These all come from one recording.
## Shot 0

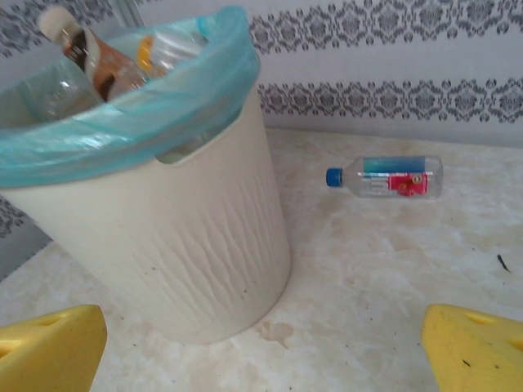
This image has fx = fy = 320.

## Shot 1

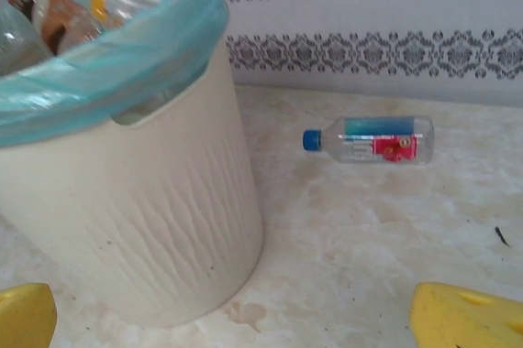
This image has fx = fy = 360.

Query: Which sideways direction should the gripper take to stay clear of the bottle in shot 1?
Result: left
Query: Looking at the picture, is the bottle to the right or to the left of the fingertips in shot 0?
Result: right
